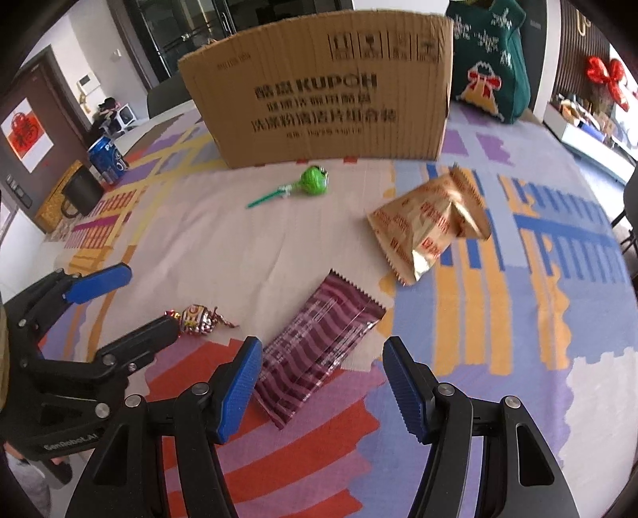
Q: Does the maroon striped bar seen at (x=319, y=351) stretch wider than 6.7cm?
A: No
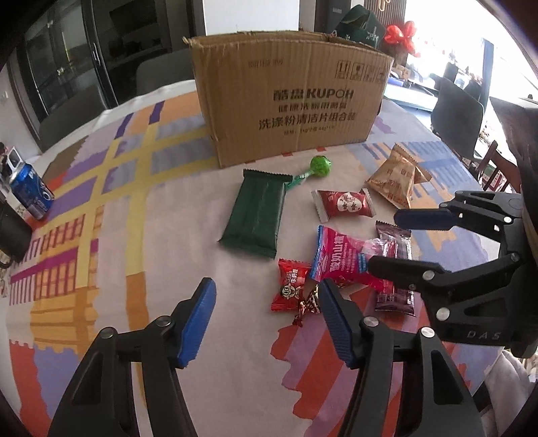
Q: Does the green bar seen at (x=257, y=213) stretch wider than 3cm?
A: Yes
